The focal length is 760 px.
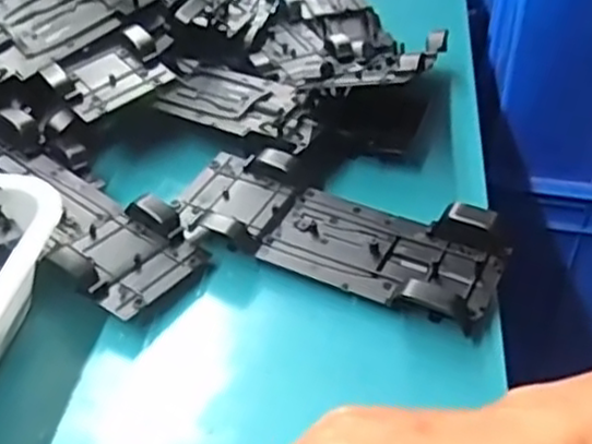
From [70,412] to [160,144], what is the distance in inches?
8.68

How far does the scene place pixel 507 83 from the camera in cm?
77.6

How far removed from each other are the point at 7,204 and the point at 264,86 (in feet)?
0.676

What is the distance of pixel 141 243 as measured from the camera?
43.4 centimetres

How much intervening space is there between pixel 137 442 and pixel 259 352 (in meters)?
0.077

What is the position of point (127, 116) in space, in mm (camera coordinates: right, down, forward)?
(-120, -75, 529)

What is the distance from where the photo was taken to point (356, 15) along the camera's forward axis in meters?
0.673

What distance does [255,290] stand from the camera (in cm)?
43.5

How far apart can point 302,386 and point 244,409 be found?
30mm

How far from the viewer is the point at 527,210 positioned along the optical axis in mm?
776

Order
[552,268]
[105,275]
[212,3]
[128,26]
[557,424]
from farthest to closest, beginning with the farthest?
[552,268] → [212,3] → [128,26] → [105,275] → [557,424]

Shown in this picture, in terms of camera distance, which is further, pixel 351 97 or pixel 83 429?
pixel 351 97

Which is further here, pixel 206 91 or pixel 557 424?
pixel 206 91

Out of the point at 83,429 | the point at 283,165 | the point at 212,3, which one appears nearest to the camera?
the point at 83,429

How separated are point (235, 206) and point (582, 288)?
1.655 ft

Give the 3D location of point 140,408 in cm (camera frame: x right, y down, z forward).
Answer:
(-7.5, 9.0, 36.9)

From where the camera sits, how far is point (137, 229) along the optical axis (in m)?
0.444

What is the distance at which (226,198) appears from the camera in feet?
1.527

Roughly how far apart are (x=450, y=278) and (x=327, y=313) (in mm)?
69

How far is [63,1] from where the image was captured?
1.743 ft

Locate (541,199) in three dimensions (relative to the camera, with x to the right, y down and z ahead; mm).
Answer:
(244, -24, 766)

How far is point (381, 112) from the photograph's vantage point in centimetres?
48.6

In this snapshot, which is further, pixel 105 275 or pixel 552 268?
pixel 552 268
